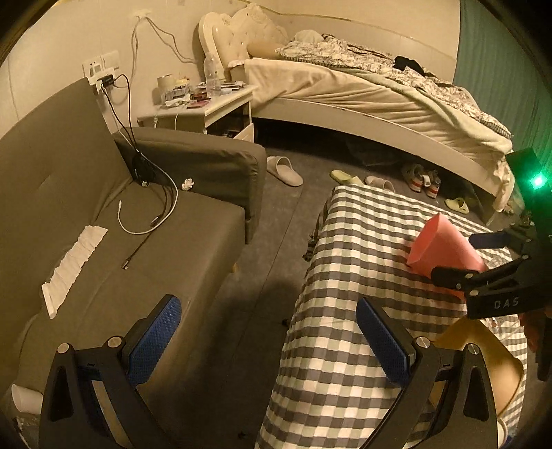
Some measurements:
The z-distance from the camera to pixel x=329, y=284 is 18.7 centimeters.
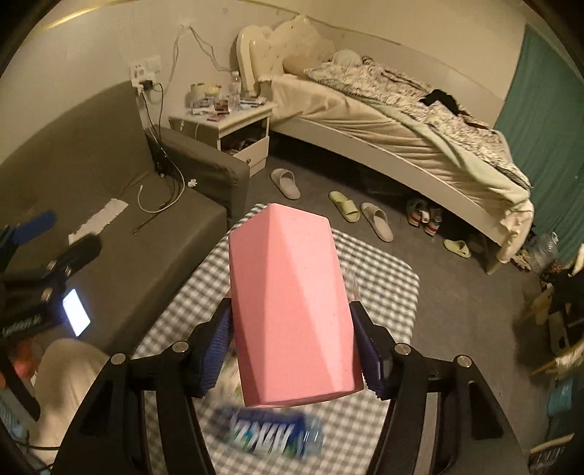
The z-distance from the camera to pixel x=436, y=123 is 92.6 centimeters.
